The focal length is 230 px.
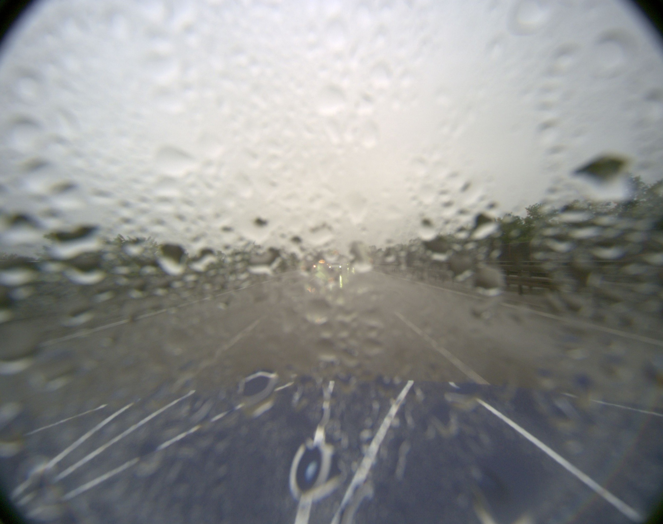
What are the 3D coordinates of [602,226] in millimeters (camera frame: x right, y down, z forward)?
(31677, -4525, 27309)

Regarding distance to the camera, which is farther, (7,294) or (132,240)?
(132,240)

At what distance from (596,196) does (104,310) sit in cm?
4639

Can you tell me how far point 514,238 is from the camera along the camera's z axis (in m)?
38.9

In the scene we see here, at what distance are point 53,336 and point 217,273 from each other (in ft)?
45.7

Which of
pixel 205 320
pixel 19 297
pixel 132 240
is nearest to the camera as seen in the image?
pixel 205 320

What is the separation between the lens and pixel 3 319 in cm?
691

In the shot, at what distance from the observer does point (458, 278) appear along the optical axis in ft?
42.6

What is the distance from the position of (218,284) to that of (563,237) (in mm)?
40865

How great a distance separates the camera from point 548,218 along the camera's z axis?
36402 mm

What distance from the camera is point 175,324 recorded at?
21.5ft

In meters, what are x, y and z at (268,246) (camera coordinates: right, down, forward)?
(-2.31, -0.65, 8.42)

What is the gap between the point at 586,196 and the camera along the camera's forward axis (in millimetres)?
28910

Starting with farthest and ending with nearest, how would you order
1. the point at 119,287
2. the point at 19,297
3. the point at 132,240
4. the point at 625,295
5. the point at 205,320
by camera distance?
1. the point at 132,240
2. the point at 119,287
3. the point at 19,297
4. the point at 205,320
5. the point at 625,295

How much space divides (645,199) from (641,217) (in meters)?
1.76

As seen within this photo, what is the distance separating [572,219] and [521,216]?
9193 millimetres

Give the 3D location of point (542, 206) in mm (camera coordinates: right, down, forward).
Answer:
(32695, -9094, 36266)

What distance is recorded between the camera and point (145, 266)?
1994 centimetres

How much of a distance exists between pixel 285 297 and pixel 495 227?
44730 mm

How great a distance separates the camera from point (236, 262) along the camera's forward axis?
4498 cm

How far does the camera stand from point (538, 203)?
122 ft

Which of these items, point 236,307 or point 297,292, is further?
point 297,292

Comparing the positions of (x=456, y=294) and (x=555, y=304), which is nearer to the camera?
(x=555, y=304)
